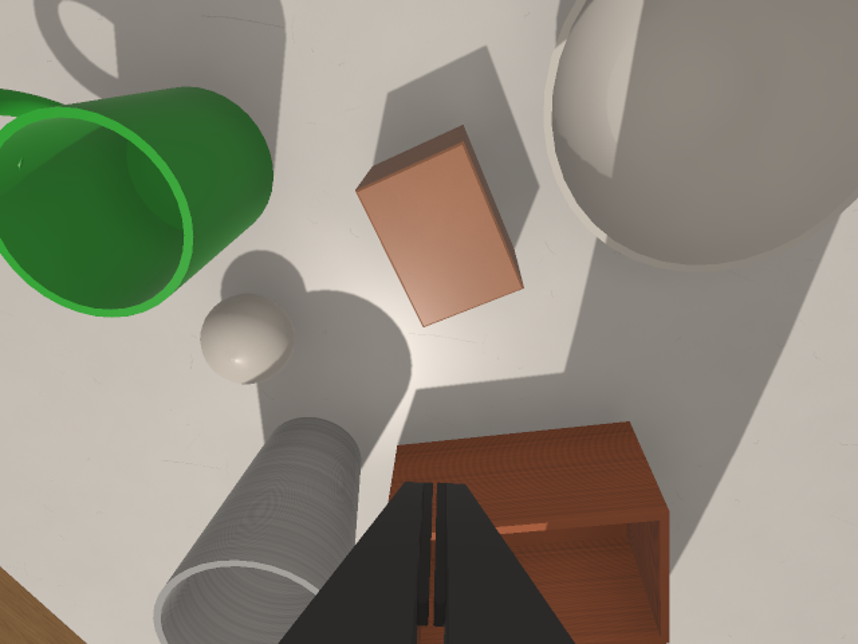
The forward distance from the fingertips along the gripper's pointing direction to the mug at 117,201 is 15.4 cm.
The lateral shift required before the jaws line up with the mug at 117,201 is 14.0 cm to the left.
To aim the arm at the block at 441,227, jog it 0.0 cm to the right and 2.5 cm up.
Of the cup at 270,531 and pixel 834,466, the fingertips are closer to the cup at 270,531.
Judging by the wrist camera, the tool tip reaches alignment with the mug at 117,201 by moving up.
The forward distance from the fingertips along the gripper's pointing direction to the bin at 565,491 is 12.3 cm.
